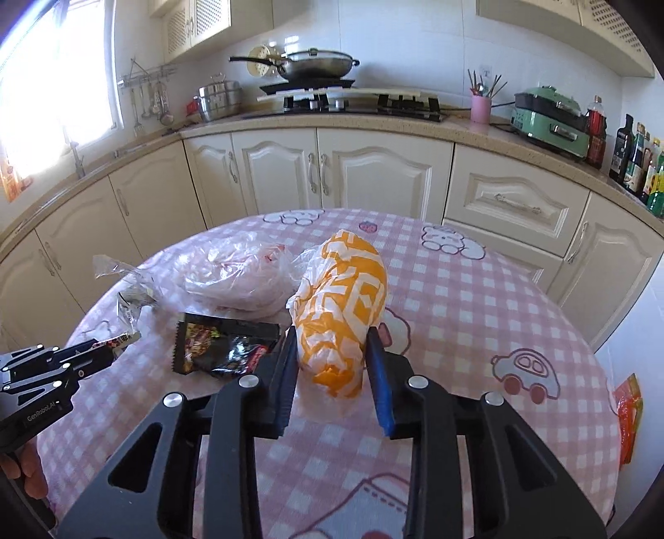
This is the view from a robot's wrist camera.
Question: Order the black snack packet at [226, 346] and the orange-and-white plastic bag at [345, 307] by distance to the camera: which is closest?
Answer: orange-and-white plastic bag

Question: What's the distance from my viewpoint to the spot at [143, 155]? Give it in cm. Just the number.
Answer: 86.5

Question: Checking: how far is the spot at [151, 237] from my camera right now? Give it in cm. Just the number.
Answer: 105.1

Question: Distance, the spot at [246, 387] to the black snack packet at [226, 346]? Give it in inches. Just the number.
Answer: 4.4

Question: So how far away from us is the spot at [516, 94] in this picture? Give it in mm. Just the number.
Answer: 559

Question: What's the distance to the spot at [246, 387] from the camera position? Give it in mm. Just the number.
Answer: 73

